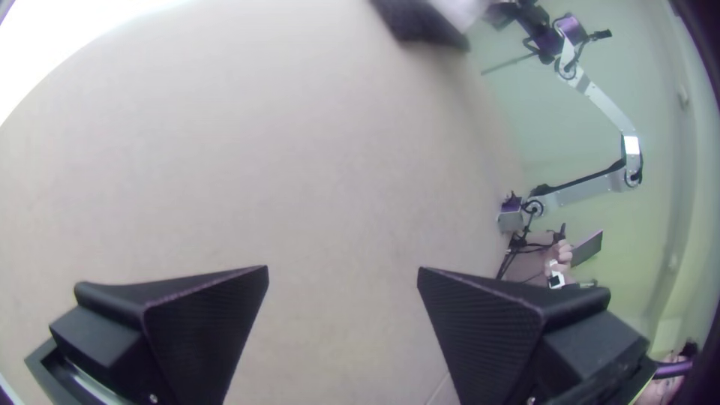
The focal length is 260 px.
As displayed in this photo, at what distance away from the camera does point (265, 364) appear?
0.234 m

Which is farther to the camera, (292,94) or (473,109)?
(473,109)

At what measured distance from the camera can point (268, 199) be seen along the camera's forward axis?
0.850 ft

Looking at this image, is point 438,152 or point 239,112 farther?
point 438,152

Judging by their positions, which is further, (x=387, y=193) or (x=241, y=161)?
(x=387, y=193)

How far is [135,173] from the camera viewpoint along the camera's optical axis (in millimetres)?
185

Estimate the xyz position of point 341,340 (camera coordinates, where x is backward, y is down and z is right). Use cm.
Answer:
(-28.8, 16.3, 0.0)

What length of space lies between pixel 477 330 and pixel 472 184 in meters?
0.486

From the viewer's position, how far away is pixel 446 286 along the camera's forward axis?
0.083 meters

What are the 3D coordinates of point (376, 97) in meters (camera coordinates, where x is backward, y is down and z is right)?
(-0.356, -0.163, 0.051)

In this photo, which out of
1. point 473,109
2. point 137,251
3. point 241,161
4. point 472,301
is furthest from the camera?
point 473,109

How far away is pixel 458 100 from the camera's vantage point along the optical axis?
49.8cm

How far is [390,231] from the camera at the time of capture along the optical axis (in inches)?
13.58

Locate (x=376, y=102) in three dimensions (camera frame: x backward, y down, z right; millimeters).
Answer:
(-355, -154, 50)

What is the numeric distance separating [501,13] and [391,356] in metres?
0.637

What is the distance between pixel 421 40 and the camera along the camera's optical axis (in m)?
0.449

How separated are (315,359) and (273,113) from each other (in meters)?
0.288

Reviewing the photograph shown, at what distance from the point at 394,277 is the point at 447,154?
24.7 centimetres

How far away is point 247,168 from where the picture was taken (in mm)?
249

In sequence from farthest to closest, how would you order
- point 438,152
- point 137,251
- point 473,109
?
1. point 473,109
2. point 438,152
3. point 137,251

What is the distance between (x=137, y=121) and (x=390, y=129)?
0.328 meters

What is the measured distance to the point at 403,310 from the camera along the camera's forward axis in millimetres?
348

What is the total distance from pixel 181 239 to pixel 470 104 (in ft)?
2.049
